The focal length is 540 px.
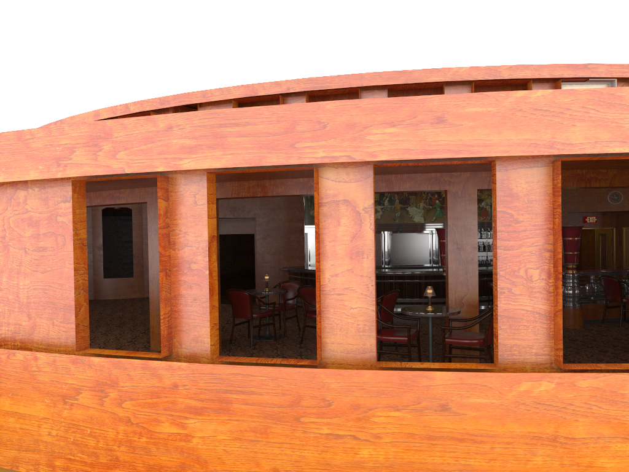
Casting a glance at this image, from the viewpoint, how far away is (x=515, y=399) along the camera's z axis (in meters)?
3.69

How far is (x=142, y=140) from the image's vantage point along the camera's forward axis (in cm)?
422

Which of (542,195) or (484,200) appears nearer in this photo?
(542,195)

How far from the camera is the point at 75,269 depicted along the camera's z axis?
456 cm

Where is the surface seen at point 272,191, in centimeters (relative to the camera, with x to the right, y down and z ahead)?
(-52, -65, 678)

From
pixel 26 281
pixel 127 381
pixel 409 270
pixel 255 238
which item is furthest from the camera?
pixel 255 238

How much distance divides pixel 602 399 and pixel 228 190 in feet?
15.8

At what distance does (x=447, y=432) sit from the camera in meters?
3.76

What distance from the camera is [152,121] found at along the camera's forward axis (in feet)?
13.8

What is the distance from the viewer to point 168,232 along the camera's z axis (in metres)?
4.40

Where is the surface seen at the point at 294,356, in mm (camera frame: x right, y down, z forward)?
(-256, 1448, 6972)

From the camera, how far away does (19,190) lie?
499cm

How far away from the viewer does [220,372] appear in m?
4.07

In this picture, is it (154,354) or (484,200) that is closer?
(154,354)

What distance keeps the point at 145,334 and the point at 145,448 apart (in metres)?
4.66

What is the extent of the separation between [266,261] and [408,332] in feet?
32.5

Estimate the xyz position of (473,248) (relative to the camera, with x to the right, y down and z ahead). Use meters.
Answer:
(1.84, 0.06, 6.32)

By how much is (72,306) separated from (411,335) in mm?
3397

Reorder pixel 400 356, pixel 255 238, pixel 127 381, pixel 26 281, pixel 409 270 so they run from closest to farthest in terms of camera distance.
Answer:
pixel 127 381
pixel 26 281
pixel 400 356
pixel 409 270
pixel 255 238

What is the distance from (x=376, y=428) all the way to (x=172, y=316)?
72.2 inches

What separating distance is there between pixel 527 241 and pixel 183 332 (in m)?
2.73

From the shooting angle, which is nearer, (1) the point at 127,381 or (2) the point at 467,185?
(1) the point at 127,381

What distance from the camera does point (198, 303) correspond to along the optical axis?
4.36 m
